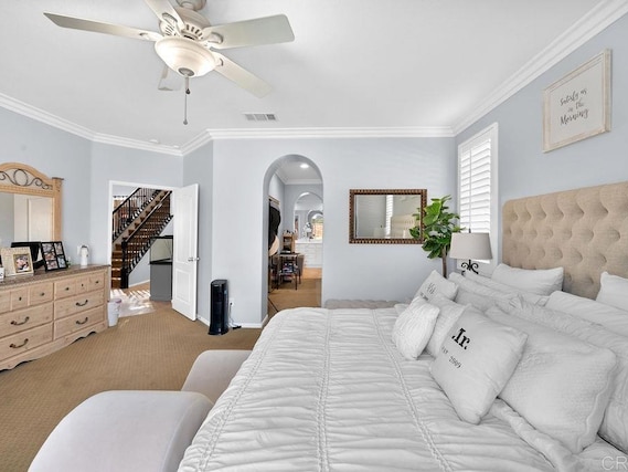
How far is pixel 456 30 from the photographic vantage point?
1.93m

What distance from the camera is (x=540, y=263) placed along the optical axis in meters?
2.07

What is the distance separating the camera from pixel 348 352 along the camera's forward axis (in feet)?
5.31

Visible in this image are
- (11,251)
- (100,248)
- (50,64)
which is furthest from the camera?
(100,248)

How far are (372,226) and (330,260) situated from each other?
0.71 metres

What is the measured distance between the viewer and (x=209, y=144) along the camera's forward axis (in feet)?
13.5

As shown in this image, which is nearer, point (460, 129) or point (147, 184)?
point (460, 129)

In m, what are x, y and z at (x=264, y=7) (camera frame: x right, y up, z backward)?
(-0.30, 1.37, -1.76)

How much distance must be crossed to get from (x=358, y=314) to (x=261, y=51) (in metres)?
2.12

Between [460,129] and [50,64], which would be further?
[460,129]

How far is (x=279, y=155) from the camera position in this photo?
394 centimetres

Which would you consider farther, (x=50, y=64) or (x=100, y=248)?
(x=100, y=248)

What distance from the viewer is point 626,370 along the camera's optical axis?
36.3 inches

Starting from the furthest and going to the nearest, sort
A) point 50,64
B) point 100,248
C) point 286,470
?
point 100,248
point 50,64
point 286,470

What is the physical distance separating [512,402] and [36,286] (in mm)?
3981

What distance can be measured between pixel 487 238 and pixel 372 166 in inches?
70.1

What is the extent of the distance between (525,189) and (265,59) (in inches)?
90.8

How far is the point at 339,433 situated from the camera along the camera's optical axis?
0.96 metres

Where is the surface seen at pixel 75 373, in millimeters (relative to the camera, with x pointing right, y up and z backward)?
(-2198, -1262, -2715)

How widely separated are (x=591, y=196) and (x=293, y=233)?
23.9 ft

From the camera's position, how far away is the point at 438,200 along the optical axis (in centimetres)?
321

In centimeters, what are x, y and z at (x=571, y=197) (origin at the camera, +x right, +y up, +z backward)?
(160, 24, -181)

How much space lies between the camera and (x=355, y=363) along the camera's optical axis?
1485mm
